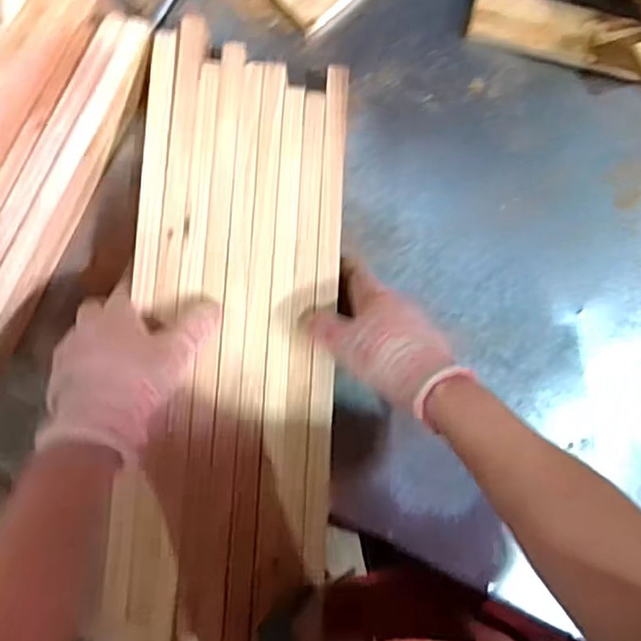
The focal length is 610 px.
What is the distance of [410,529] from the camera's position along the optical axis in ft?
1.913

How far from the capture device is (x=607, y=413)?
0.581 metres

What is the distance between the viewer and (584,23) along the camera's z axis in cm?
54.6

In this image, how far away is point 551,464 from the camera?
1.323ft

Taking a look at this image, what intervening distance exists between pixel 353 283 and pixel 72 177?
0.262 metres

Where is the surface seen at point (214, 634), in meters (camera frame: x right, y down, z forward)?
(-0.080, 0.250, 0.539)

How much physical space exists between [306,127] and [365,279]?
14.6cm

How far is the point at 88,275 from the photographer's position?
0.601 m

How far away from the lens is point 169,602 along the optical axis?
0.536 metres

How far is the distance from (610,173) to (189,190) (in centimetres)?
41.5

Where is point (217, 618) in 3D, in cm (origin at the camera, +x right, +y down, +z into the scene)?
(-7.8, 23.6, 53.8)

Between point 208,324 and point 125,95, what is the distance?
8.95 inches

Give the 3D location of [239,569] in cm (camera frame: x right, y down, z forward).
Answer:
(-6.0, 19.9, 53.6)

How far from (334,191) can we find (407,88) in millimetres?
147

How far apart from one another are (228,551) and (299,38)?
469mm

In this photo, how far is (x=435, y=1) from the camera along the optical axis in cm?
57.9

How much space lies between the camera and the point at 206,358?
0.538 metres

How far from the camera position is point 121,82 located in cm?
55.4
